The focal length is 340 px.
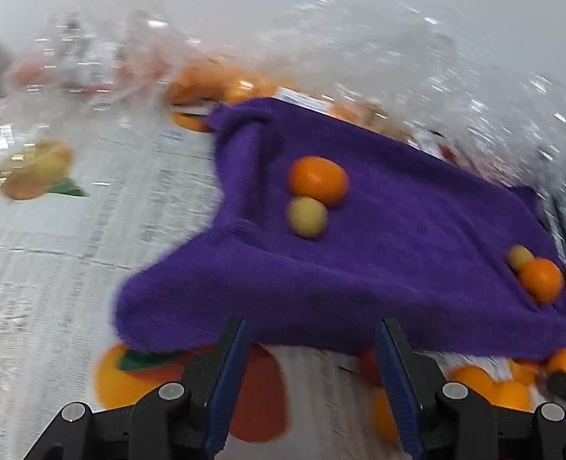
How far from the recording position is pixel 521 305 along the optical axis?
237 mm

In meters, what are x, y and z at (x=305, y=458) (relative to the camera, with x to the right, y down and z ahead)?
(0.007, 0.094, 0.118)

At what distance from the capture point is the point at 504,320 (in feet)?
0.562

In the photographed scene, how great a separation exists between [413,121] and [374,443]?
0.355 m

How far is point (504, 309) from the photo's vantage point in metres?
0.173

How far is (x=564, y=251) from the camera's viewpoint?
1.035ft

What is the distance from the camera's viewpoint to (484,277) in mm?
251

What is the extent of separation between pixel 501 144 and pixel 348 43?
242 millimetres

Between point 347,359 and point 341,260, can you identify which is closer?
point 347,359

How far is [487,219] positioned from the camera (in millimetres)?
340

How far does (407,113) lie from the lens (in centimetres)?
38.2

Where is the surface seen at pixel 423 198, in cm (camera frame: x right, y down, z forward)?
(14.1, -3.2, 32.3)

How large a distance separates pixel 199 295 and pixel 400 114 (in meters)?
0.343

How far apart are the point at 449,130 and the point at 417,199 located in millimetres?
133

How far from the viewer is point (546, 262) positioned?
23.2 cm

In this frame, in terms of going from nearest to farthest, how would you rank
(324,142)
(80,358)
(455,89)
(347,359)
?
(80,358)
(347,359)
(324,142)
(455,89)

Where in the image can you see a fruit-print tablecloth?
(13, 270)

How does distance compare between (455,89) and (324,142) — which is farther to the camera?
(455,89)
